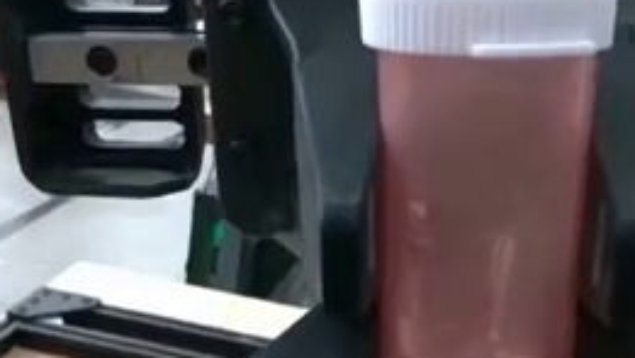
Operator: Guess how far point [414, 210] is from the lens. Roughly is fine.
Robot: roughly 3 inches
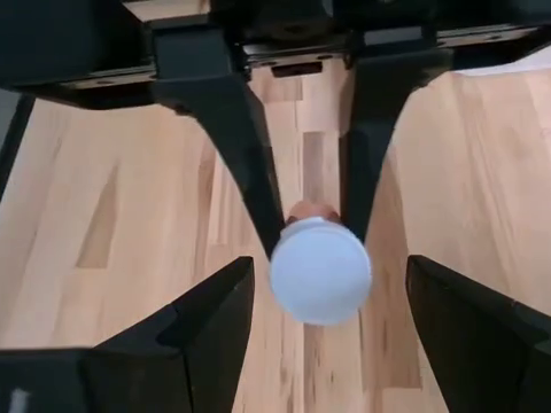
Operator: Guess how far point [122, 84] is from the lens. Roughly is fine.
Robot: roughly 5 inches
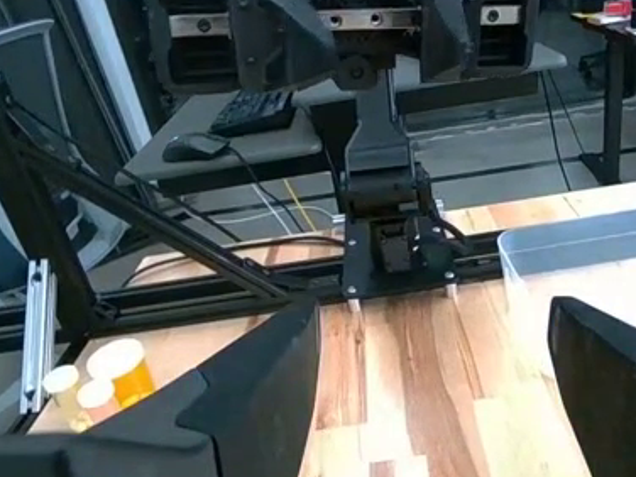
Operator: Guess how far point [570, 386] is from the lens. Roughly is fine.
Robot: roughly 4 inches
